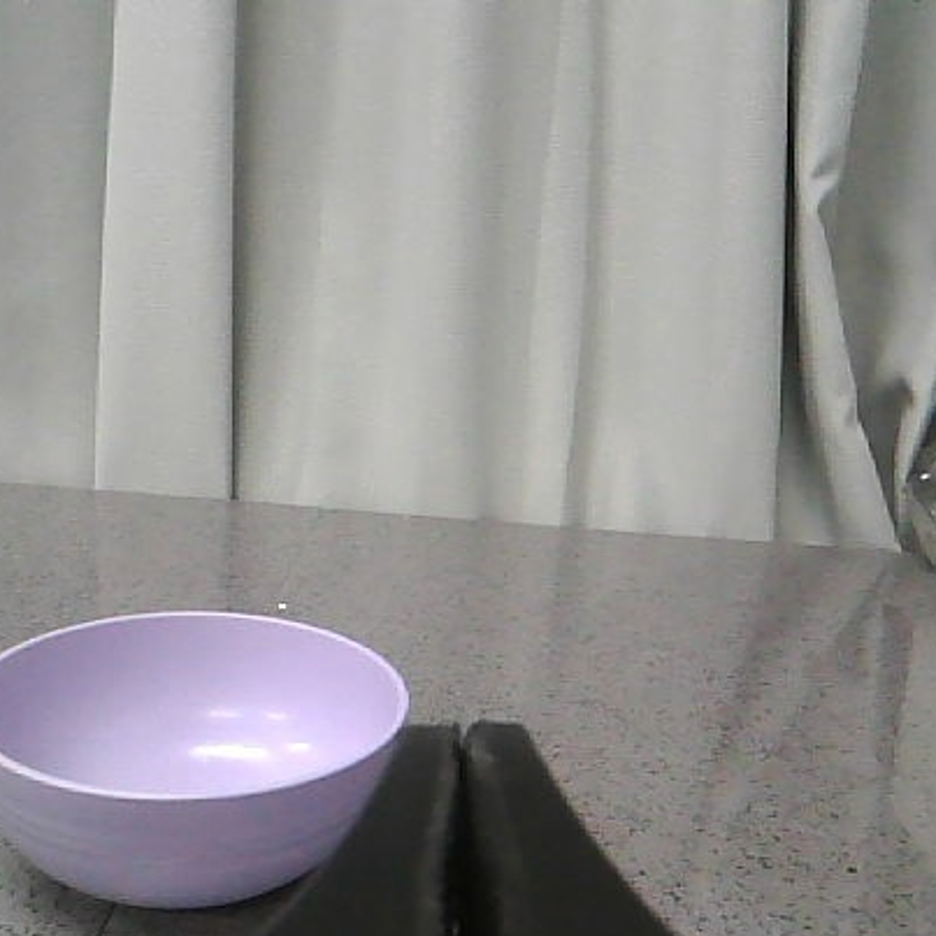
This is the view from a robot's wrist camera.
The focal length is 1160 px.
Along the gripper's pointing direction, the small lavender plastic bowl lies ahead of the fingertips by 248 mm.
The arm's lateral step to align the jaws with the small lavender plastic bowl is 99 mm left.
